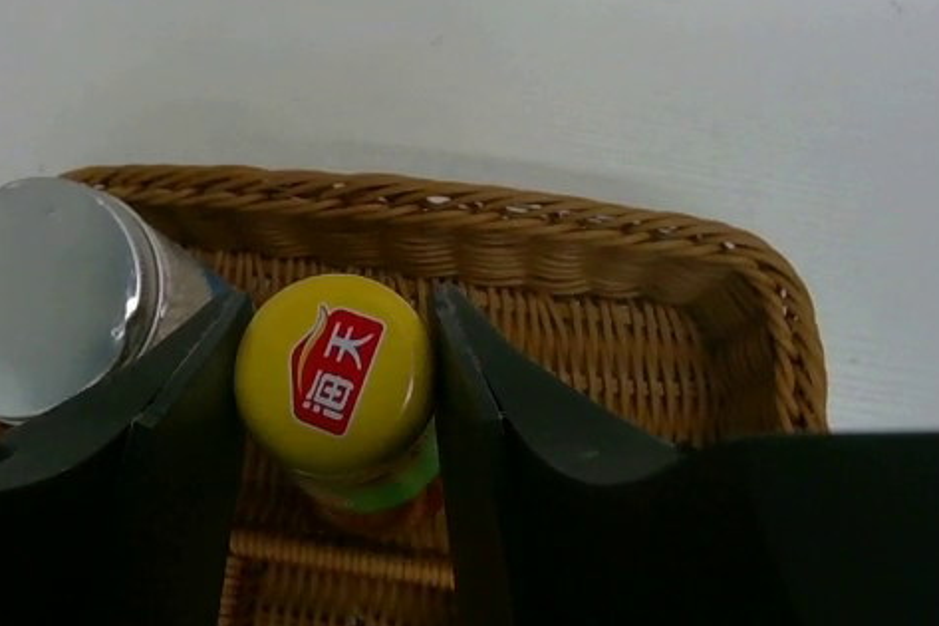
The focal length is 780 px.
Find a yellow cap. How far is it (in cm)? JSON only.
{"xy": [334, 366], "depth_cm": 12.8}
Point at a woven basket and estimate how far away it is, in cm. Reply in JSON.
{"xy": [670, 316], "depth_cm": 31.0}
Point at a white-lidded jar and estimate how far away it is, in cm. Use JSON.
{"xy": [48, 287], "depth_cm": 18.1}
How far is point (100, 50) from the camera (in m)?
0.387
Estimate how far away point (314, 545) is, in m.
0.251
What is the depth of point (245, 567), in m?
0.291
